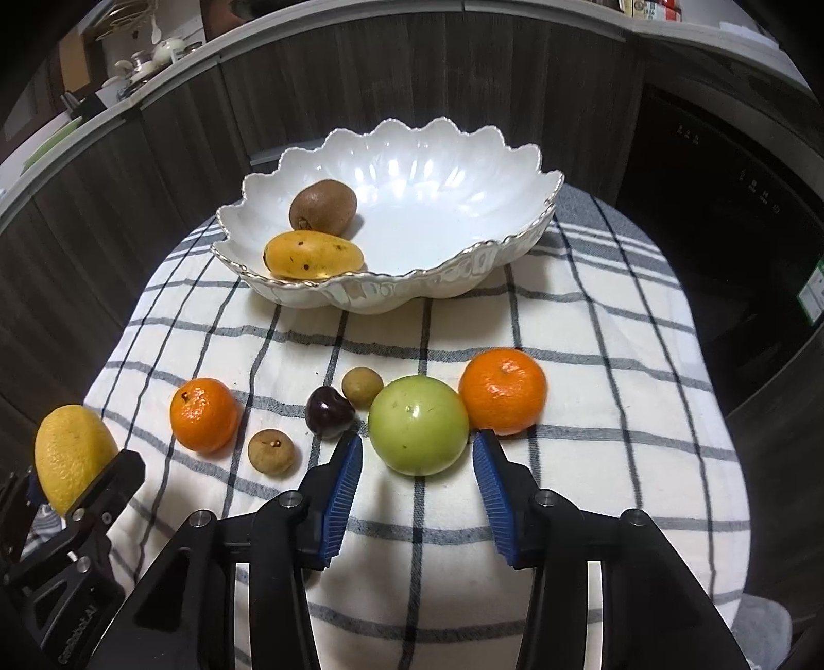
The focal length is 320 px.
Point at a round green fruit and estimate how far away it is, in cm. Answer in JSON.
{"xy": [418, 422], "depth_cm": 12.9}
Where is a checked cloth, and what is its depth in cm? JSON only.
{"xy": [418, 589], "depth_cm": 12.3}
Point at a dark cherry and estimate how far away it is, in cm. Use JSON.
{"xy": [330, 413], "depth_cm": 16.1}
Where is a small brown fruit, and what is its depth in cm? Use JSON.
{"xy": [270, 447], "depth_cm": 14.9}
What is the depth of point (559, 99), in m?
0.49
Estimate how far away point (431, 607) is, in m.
0.12
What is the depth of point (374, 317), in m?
0.22
